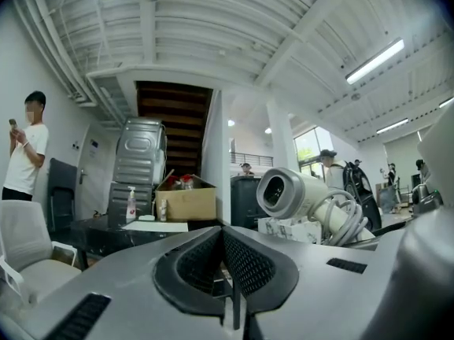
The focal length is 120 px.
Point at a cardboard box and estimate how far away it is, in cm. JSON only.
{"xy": [195, 205], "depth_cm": 104.1}
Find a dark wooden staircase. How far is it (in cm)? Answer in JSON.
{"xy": [179, 105], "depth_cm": 192.3}
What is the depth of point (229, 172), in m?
1.454
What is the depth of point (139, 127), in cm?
126.3
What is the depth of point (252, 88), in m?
1.637
